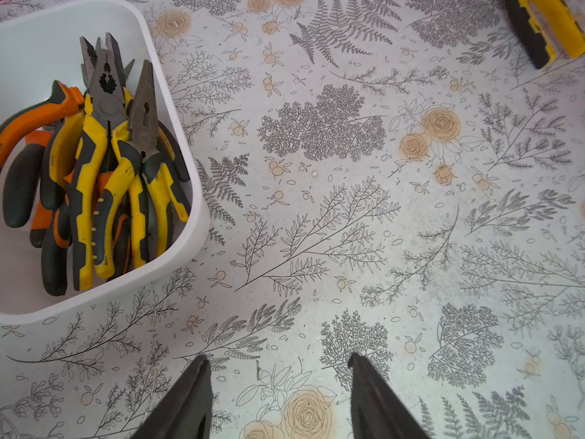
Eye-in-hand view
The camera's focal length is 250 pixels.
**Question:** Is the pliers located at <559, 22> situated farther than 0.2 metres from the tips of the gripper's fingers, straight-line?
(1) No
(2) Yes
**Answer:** 2

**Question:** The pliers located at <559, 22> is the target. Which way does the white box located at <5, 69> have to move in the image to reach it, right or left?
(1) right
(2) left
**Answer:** 1

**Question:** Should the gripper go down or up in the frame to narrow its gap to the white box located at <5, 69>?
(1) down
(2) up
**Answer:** 2

